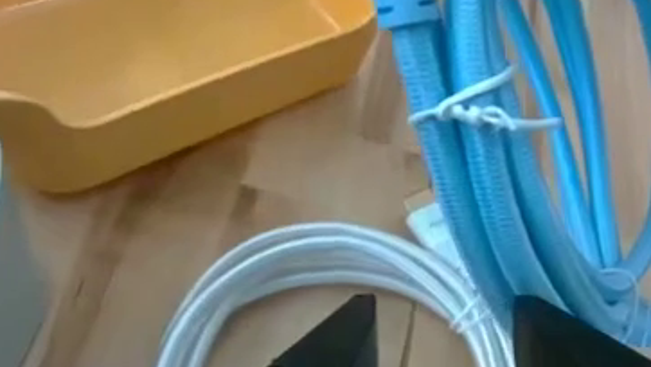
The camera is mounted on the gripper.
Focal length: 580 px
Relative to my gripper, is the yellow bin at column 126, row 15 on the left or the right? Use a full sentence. To bring the tool in line with the yellow bin, nudge it left.
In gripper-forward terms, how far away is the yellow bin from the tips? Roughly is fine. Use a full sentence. The approach-axis offset between the TCP and the yellow bin is 22 centimeters.
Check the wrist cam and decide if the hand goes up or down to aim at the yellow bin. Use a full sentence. To face the yellow bin head-on, the arm should shift in its camera frame up.
